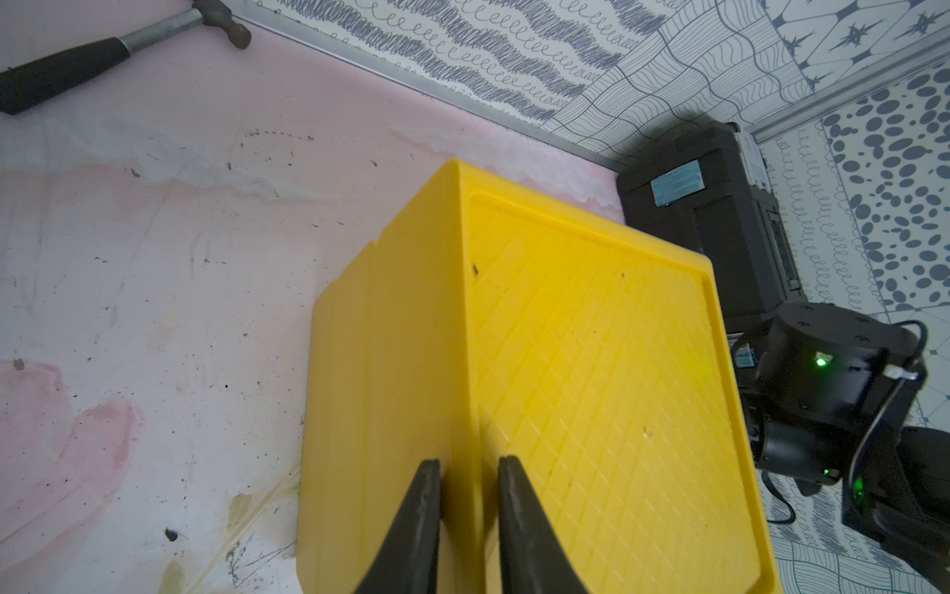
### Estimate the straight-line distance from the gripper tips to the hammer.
The fingertips are 13.9 in from the hammer.

